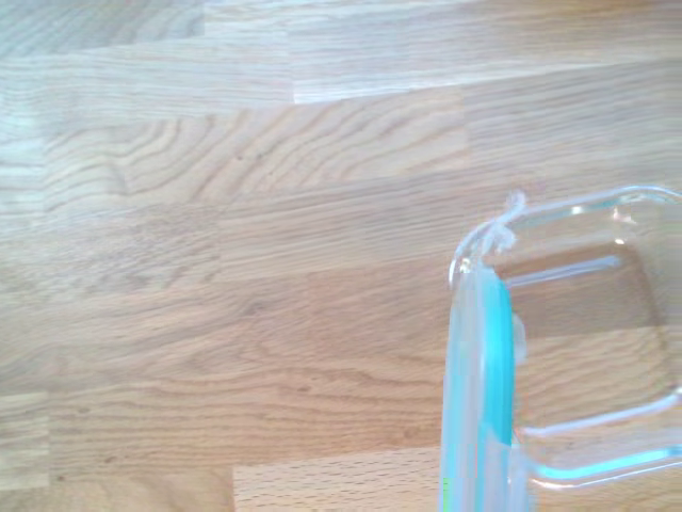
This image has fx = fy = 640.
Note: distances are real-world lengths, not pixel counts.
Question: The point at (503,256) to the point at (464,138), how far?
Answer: ~0.073 meters

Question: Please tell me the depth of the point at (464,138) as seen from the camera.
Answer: 0.371 meters or so.

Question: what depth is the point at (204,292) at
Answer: 0.362 meters, roughly.

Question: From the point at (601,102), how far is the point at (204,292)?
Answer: 0.252 meters or so.

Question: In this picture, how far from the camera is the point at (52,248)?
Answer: 0.371 meters or so.

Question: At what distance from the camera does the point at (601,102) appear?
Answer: The depth is 0.370 meters.

